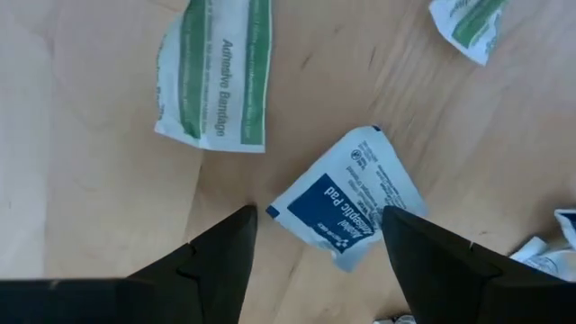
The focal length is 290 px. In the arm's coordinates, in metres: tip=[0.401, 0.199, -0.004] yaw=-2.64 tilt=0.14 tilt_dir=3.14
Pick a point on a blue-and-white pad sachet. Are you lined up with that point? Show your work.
Blue-and-white pad sachet: at (346, 198)
Spot straight below the gripper: (317, 216)
Offset right in the picture ≈ 0.007 m
Offset up in the picture ≈ 0.013 m
Picture right, in the arm's axes = (cos(yaw), sin(yaw)) = (cos(-2.64), sin(-2.64)) = (-0.877, -0.481)
Picture up, in the arm's axes = (-sin(yaw), cos(yaw)) = (0.481, -0.877)
Move = offset right × picture right + offset up × picture up = 0.007 × (-0.877, -0.481) + 0.013 × (0.481, -0.877) = (0.000, -0.015) m
New position = tip + move = (0.401, 0.199) + (0.000, -0.015) = (0.401, 0.184) m
Length of the move = √(0.000² + (-0.015)²) = 0.015 m
Lined up (within 0.02 m)? 0.015 < 0.02, so yes
